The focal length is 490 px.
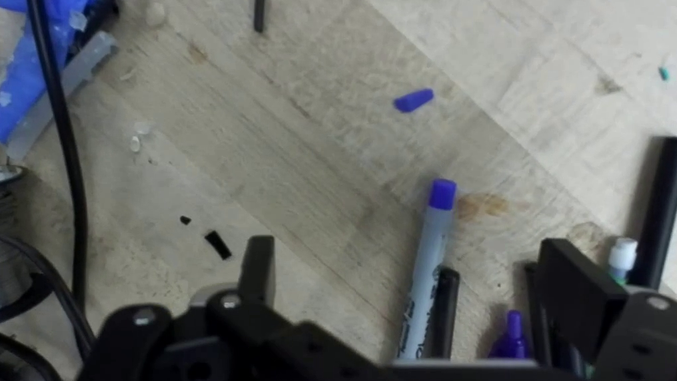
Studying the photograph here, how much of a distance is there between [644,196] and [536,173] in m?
0.038

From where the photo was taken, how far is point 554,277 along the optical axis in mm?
151

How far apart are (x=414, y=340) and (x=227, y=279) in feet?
0.275

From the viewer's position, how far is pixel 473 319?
0.202m

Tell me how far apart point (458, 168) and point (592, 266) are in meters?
0.063

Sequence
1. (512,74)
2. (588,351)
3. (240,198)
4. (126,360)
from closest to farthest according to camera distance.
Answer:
(126,360)
(588,351)
(512,74)
(240,198)

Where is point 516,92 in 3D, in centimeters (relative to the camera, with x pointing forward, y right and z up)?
(17.8, 6.3, 3.5)

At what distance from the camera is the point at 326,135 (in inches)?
7.50

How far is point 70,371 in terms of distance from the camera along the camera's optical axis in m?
0.241

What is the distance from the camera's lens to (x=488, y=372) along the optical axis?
0.094m

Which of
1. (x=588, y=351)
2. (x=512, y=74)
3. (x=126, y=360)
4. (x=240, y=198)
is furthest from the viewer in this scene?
(x=240, y=198)

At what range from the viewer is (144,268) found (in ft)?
0.713

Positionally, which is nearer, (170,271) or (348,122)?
(348,122)

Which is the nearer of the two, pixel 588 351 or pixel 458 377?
pixel 458 377

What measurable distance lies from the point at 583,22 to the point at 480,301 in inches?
4.27

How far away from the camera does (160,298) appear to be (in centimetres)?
22.1

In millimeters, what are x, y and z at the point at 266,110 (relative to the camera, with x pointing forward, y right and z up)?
(191, -28, 31)

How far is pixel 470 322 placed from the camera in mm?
203

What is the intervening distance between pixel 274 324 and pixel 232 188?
106 mm

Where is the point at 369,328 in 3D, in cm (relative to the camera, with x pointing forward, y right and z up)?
(21.0, 1.3, -5.9)

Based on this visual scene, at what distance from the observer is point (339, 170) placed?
194mm

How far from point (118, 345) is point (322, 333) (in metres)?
0.041
